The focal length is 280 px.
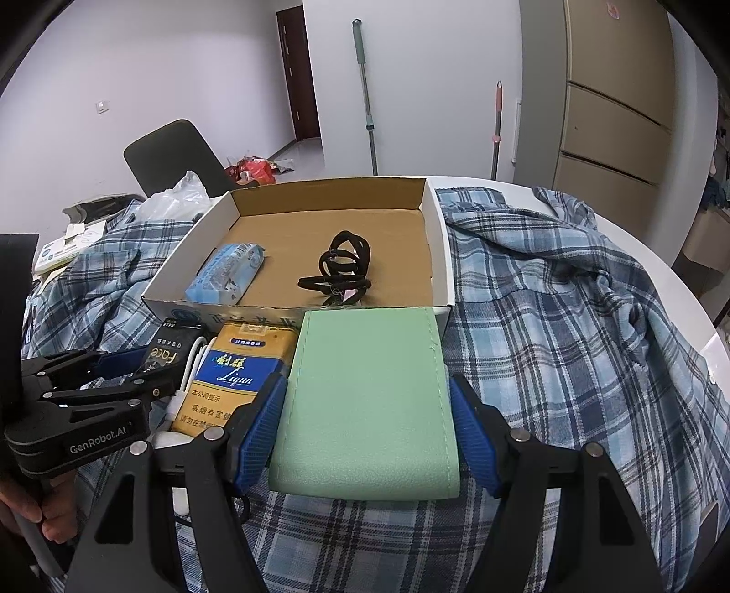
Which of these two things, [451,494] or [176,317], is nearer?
[451,494]

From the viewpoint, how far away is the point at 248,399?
0.14 metres

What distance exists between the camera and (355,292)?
0.20m

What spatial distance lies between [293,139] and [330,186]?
3.94m

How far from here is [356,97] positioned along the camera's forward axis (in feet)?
3.32

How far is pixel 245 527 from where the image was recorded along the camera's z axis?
0.348 ft

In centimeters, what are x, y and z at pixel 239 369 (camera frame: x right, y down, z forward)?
(-7.3, 3.8, 15.1)

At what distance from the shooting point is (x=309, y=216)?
30.6cm

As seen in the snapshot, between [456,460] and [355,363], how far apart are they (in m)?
0.06

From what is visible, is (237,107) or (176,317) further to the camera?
(237,107)

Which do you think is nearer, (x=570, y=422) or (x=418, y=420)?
(x=418, y=420)

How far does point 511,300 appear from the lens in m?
0.20

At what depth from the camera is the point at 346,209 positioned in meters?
0.31

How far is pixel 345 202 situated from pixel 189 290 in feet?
0.63

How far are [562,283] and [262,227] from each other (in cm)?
32.2

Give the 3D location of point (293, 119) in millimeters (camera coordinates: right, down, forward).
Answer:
(-1002, -2649, 3296)

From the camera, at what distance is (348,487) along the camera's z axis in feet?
0.27

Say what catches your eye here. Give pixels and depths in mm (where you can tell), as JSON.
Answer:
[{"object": "plaid shirt", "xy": [570, 297], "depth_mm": 199}, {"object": "tissue pack", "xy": [228, 274], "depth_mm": 214}, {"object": "dark chair", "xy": [174, 155], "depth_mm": 680}, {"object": "ties", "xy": [340, 269]}]
